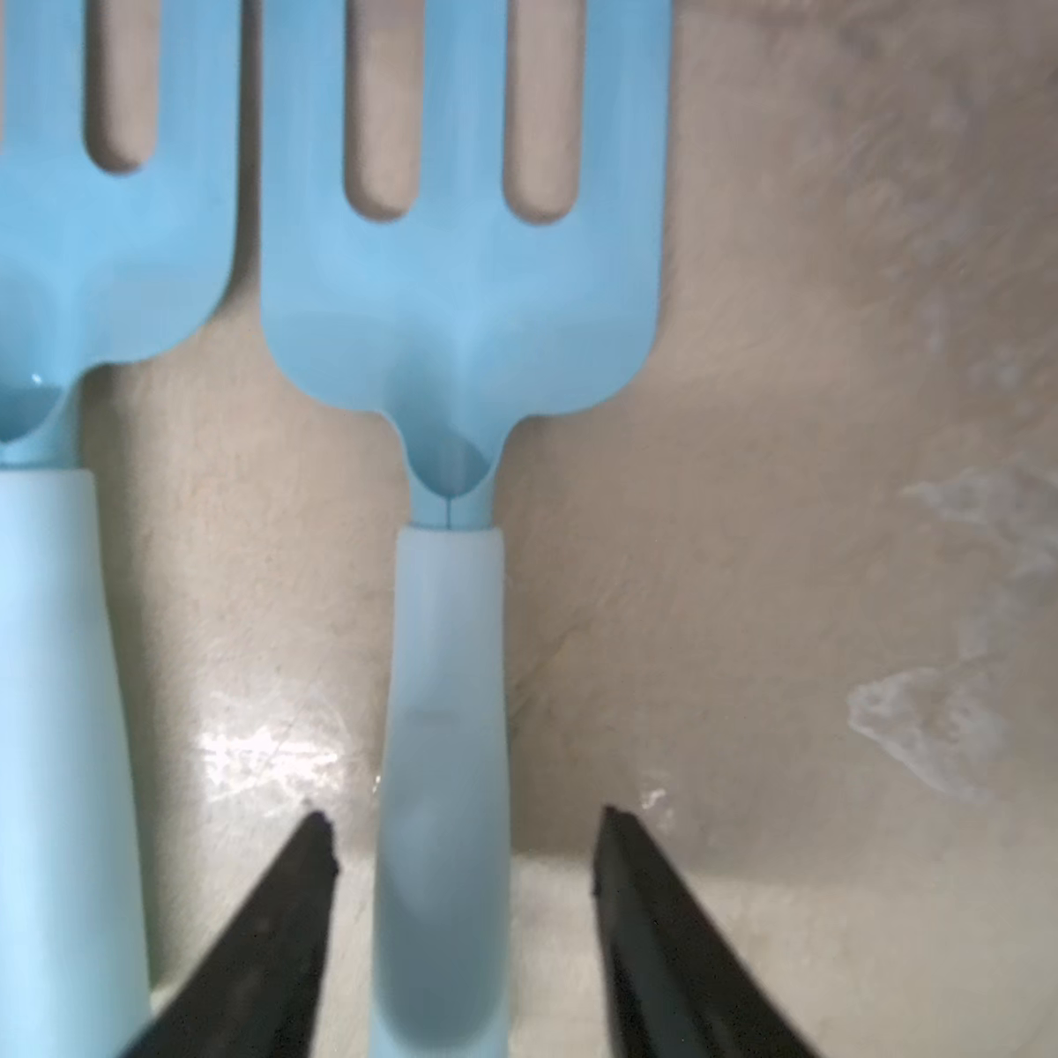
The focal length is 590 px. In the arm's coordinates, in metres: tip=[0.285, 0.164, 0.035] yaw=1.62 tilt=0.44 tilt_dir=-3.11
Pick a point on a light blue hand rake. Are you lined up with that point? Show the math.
Light blue hand rake: at (458, 302)
Going straight down, the gripper lands at: (474, 864)
Error right in the image ~ -0.004 m
Error up in the image ~ 0.086 m
Image right, in the arm's axes = (cos(yaw), sin(yaw)) = (cos(1.62), sin(1.62)) = (-0.049, 0.999)
Image up, in the arm's axes = (-sin(yaw), cos(yaw)) = (-0.999, -0.049)
Move = error right * image right + error up * image up = -0.004 * (-0.049, 0.999) + 0.086 * (-0.999, -0.049) = (-0.086, -0.008) m
New position = tip + move = (0.285, 0.164) + (-0.086, -0.008) = (0.199, 0.156) m
Length of the move = sqrt((-0.086)**2 + (-0.008)**2) = 0.086 m
Lined up (within 0.02 m)? 0.086 >= 0.02, so no
